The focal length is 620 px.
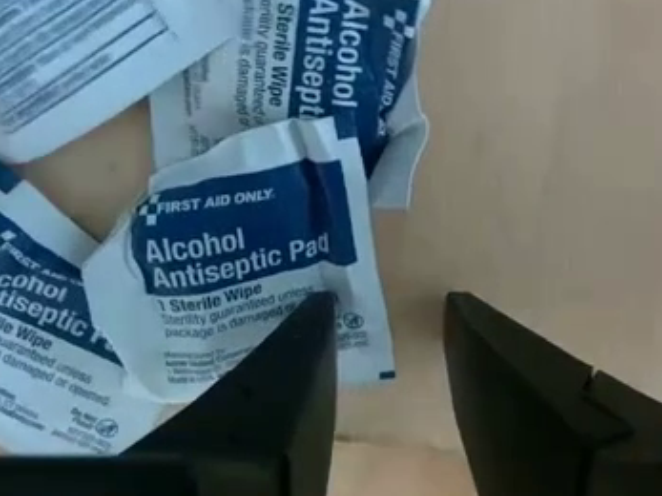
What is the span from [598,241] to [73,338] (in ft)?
0.292

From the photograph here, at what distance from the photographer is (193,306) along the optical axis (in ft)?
0.313

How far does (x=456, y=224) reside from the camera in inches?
4.07

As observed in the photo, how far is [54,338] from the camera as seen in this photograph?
0.338ft

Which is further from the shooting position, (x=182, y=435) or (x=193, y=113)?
(x=193, y=113)

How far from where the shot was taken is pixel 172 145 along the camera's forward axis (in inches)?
3.59

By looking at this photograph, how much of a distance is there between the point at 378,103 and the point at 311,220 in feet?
0.064

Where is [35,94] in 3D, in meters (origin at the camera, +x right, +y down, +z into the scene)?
(-0.041, -0.021, 0.085)

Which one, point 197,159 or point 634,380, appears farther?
point 634,380

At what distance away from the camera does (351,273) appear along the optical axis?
0.306 feet

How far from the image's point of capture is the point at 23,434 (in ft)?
0.352

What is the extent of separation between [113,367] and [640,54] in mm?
100

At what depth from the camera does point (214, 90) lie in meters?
0.087

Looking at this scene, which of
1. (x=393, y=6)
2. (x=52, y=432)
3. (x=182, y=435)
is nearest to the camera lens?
(x=182, y=435)

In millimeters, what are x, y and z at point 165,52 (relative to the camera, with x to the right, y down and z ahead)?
(-23, -27, 84)

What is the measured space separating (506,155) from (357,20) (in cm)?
3.4

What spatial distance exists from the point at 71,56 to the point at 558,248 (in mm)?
81

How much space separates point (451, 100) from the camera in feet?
0.325

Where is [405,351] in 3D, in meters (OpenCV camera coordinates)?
(0.013, 0.018, 0.108)

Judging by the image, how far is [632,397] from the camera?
0.068 m

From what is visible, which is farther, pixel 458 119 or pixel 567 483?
pixel 458 119

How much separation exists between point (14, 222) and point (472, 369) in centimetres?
7.3

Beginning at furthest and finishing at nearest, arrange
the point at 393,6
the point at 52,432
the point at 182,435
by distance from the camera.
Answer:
the point at 52,432, the point at 393,6, the point at 182,435
